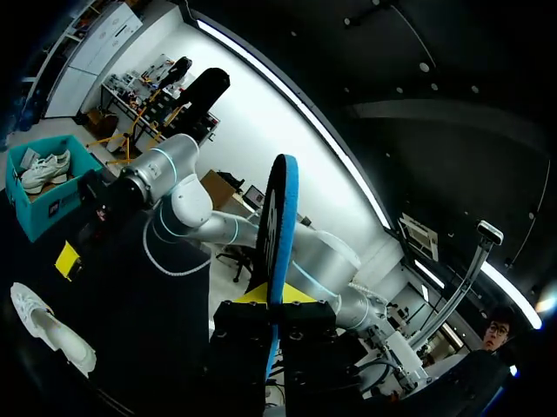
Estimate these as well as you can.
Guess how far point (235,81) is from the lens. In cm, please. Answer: 245.1
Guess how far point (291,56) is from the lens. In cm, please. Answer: 217.2
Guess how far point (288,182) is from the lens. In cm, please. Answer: 8.7
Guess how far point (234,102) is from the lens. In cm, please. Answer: 258.9
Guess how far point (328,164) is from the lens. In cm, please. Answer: 344.0
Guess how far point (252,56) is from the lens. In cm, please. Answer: 200.1
